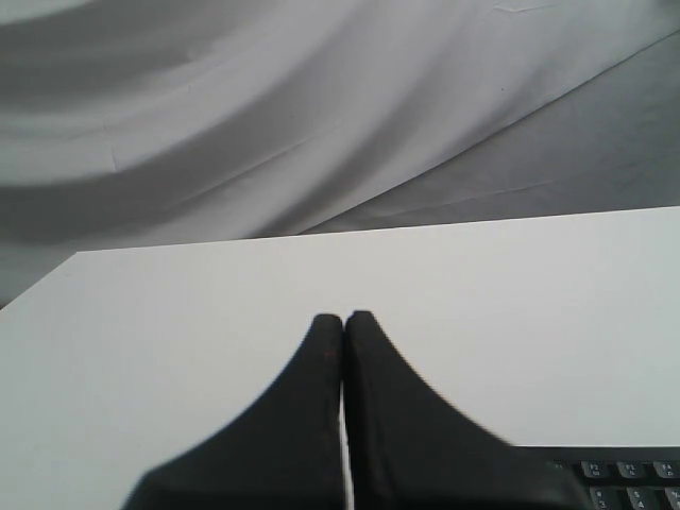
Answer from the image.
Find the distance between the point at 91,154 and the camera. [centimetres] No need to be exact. 112 centimetres
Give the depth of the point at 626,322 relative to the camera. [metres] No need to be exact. 0.44 metres
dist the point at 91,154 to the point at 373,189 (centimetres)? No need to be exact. 61 centimetres
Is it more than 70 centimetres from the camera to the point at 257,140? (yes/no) yes
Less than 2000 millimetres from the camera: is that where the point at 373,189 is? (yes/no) yes
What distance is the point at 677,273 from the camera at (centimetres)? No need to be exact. 49 centimetres
